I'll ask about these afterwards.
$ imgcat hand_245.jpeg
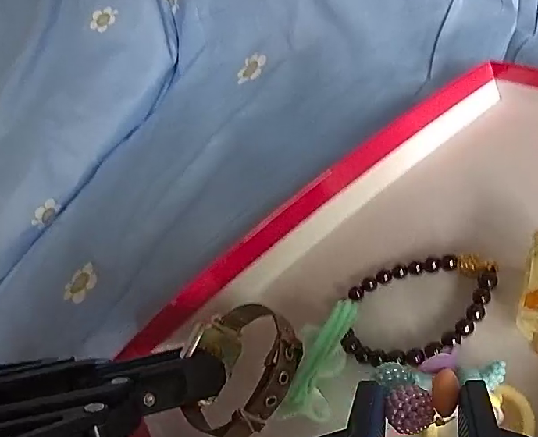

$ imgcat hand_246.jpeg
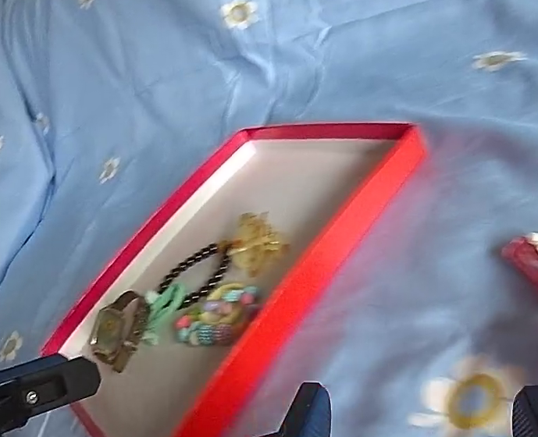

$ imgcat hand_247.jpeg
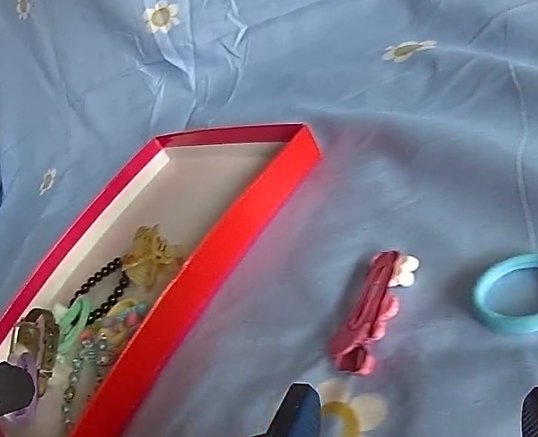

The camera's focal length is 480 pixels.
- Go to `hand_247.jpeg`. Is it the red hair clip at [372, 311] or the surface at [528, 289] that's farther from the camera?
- The red hair clip at [372, 311].
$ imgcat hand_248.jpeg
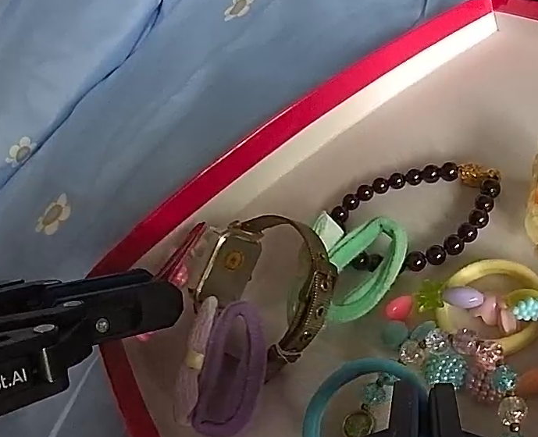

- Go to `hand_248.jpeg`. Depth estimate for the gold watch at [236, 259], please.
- 18.8 cm.
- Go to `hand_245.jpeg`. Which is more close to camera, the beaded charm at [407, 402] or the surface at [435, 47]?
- The beaded charm at [407, 402].
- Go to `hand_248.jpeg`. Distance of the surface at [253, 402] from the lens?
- 15.3 cm.
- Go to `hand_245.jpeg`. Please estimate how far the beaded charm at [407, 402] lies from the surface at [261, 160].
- 29.3 cm.
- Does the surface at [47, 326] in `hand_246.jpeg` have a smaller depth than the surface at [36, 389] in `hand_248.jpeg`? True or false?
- False.
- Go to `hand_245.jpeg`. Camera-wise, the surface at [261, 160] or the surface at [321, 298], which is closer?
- The surface at [321, 298].
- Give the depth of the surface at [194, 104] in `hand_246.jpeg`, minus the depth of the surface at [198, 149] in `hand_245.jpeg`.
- 13.6 cm.
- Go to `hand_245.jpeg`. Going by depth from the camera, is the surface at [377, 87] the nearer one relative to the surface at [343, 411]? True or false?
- False.
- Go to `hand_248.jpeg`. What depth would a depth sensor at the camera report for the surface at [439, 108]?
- 23.2 cm.
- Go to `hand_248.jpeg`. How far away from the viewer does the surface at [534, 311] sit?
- 12.3 cm.
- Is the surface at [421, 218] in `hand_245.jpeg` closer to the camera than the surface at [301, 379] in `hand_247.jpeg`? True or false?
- False.
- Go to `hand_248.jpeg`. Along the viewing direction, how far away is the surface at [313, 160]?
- 24.5 cm.
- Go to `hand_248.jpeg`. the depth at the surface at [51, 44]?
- 63.7 cm.
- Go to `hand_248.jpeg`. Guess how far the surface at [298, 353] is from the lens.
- 16.2 cm.
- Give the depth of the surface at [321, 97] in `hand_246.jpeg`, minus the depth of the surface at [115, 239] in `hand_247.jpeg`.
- 7.5 cm.
